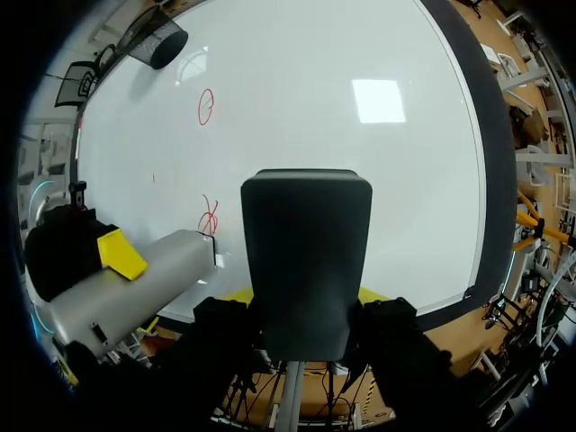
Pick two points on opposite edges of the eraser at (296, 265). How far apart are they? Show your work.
Physical size ≈ 5.0 cm
Edge pixels: (248, 265), (363, 265)
Size in pixels = 363 - 248 = 115 px
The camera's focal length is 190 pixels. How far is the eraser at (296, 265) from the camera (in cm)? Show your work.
Depth = focal length * physical size / size in pixels = 190 * 5.0 / 115 = 8.3 cm
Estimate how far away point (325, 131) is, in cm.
17.5
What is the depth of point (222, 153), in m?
0.189
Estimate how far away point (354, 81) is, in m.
0.160
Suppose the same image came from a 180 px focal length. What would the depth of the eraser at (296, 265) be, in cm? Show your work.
Depth = focal length * physical size / size in pixels = 180 * 5.0 / 115 = 7.8 cm
